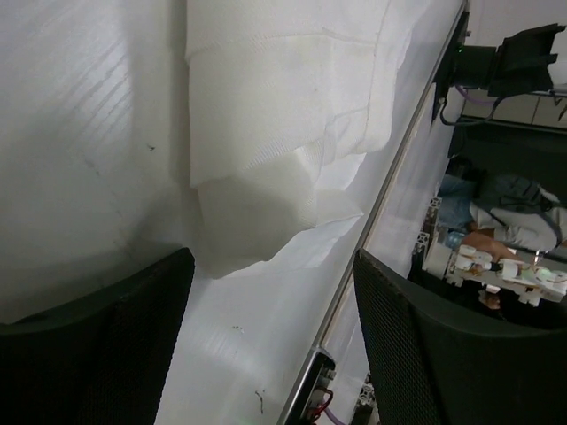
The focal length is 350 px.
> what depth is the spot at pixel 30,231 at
Approximately 9.1cm.
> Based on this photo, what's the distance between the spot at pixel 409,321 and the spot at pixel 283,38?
Close to 9.6cm.
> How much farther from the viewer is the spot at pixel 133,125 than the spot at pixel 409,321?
The spot at pixel 133,125 is farther by 2.7cm.
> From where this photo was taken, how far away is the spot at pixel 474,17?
67.2cm from the camera.
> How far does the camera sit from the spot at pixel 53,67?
I'd say 8.6cm.
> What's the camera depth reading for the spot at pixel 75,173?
9.8cm, roughly.
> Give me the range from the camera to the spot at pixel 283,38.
I'd say 11.6cm.
